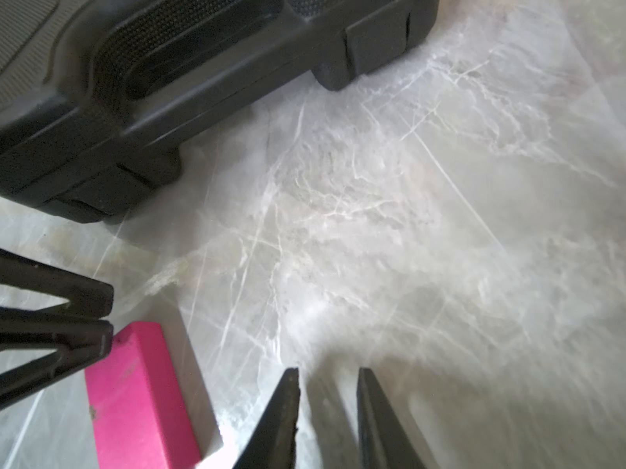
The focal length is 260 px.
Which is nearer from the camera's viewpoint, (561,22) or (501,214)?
(501,214)

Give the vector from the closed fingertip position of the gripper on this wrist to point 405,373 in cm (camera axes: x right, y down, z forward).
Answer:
(2.8, -0.3, 0.1)

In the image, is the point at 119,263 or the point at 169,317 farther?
the point at 119,263

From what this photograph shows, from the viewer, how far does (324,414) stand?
0.099 m

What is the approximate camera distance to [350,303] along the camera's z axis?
0.361 feet

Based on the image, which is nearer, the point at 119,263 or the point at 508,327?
the point at 508,327

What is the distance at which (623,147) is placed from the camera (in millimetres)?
99

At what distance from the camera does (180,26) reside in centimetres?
13.2

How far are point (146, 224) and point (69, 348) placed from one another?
72mm

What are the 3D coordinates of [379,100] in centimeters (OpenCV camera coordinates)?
(3.6, -6.7, 14.1)

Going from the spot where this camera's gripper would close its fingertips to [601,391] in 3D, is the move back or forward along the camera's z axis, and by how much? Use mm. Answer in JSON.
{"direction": "back", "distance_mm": 17}

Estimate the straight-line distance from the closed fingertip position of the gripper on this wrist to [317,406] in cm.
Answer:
1.3

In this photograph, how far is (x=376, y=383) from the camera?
3.31 inches

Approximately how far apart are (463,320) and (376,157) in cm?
7.8

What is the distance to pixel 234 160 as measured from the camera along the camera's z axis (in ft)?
0.513

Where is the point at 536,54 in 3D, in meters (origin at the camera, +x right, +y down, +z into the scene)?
(0.110, -0.082, 0.123)

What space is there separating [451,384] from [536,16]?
174 mm

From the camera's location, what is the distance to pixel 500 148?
0.371 feet

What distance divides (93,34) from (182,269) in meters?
0.106

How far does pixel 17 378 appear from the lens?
0.097 meters

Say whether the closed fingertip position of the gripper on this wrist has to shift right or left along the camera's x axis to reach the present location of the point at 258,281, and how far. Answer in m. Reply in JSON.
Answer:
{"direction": "left", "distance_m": 0.031}

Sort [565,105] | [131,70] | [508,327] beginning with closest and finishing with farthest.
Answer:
1. [508,327]
2. [565,105]
3. [131,70]

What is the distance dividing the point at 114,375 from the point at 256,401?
6.1 cm

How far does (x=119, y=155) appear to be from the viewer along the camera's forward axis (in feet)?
0.424

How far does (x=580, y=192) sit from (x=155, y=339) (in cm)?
18.9

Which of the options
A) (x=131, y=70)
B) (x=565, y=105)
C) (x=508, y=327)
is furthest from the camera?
(x=131, y=70)

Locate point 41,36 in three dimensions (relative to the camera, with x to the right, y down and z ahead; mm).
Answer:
(-120, -82, 123)
